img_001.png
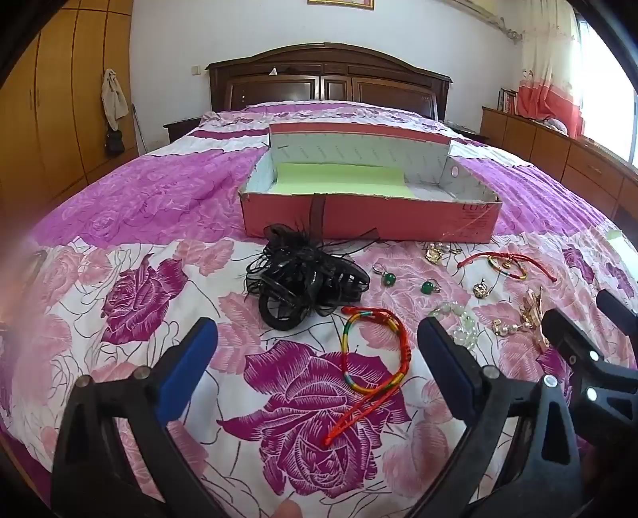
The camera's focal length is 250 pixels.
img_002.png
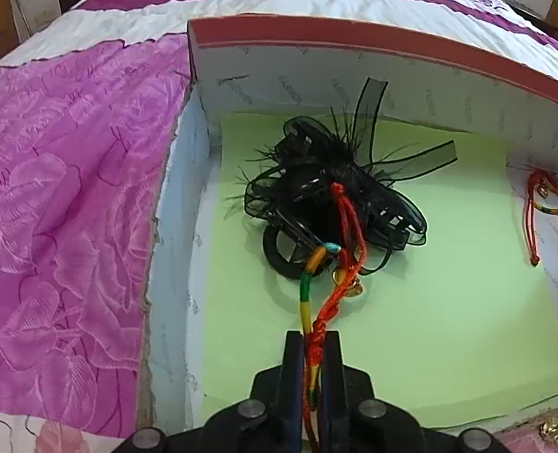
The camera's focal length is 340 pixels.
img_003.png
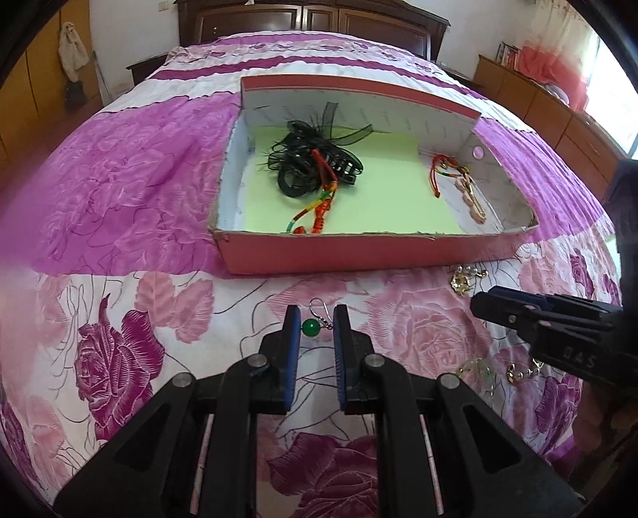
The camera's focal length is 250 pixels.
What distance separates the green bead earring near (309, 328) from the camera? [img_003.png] Estimated at 13 cm.
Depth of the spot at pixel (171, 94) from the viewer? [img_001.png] Maybe 157 cm.
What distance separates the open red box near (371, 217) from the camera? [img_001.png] About 21 cm from the camera.
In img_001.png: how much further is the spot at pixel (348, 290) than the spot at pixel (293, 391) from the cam The spot at pixel (348, 290) is 5 cm farther back.
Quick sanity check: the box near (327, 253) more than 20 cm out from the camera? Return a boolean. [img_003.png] false
